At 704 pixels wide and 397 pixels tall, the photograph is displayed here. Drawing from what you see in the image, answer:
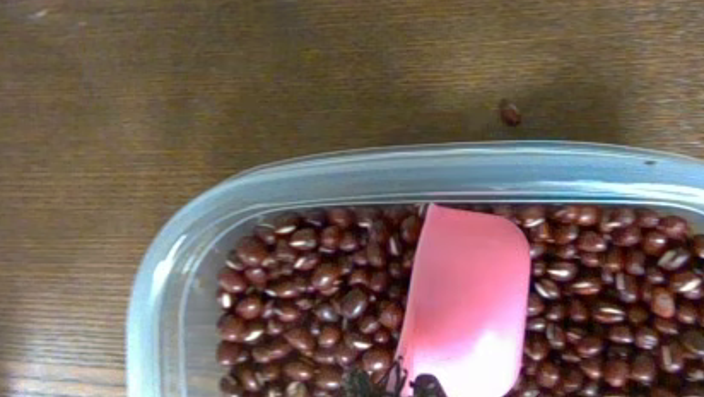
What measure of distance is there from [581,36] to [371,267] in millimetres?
107

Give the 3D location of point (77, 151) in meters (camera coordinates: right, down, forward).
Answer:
(-0.106, -0.018, 0.226)

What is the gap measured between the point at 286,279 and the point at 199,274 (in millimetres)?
22

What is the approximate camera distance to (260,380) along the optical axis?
156 millimetres

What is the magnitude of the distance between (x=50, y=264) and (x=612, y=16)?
0.230 m

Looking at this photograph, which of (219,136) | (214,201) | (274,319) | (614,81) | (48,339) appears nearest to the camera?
(214,201)

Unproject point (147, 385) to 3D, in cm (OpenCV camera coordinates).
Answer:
(-4.9, 4.5, 13.9)

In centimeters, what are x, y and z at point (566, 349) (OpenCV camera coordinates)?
(5.7, 4.0, 14.3)

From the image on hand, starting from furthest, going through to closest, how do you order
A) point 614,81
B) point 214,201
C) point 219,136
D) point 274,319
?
point 219,136 > point 614,81 > point 274,319 > point 214,201

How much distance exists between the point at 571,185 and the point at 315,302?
7.4cm

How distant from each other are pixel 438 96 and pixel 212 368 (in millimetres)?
112

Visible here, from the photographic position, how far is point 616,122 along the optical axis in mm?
178

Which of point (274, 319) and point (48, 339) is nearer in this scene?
point (274, 319)

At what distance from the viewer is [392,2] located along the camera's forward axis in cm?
19.4

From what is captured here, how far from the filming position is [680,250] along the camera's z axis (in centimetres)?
12.9

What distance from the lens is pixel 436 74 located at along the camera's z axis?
0.627 ft

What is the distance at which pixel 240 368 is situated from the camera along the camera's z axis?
0.157 meters

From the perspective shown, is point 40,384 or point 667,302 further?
point 40,384

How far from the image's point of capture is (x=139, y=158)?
0.721 feet

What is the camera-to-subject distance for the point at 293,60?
0.203 meters

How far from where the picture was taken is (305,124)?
203 millimetres

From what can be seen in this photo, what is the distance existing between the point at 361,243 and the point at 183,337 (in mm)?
51
